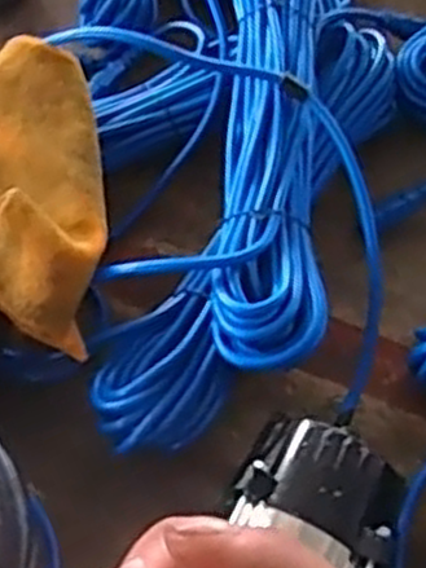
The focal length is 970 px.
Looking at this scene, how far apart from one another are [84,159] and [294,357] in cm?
18.7

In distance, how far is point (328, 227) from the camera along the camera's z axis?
2.255 feet

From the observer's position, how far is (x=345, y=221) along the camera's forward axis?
0.69 m

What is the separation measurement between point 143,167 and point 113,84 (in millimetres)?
78

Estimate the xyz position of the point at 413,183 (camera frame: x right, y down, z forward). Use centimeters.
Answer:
(15.0, -7.5, 72.0)

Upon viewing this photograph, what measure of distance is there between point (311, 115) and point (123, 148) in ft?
0.48

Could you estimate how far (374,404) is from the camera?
641mm

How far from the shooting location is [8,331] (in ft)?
2.04

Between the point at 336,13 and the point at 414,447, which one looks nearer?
the point at 414,447

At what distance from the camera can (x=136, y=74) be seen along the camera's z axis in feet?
2.43

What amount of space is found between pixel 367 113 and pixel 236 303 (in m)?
0.23

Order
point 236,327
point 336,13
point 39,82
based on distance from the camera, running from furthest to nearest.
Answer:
point 336,13 > point 39,82 > point 236,327

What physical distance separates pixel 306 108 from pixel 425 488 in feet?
0.84

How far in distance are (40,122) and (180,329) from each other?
164 mm

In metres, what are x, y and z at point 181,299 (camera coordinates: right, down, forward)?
(-0.020, 0.010, 0.625)

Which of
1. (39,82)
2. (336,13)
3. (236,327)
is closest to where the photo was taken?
(236,327)

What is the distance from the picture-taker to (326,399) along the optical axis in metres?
0.64

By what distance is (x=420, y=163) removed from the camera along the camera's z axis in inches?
28.57

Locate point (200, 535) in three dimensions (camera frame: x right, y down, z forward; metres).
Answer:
(-0.002, 0.047, 0.183)

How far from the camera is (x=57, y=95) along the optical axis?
2.100 feet

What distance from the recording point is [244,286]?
0.59 m

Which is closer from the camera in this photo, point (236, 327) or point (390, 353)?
point (236, 327)
